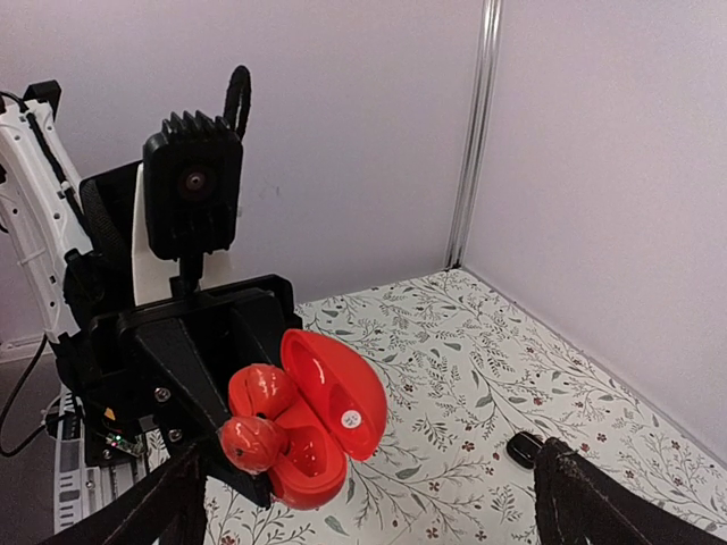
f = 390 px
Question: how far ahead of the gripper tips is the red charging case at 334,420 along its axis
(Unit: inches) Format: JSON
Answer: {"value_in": 0.5}

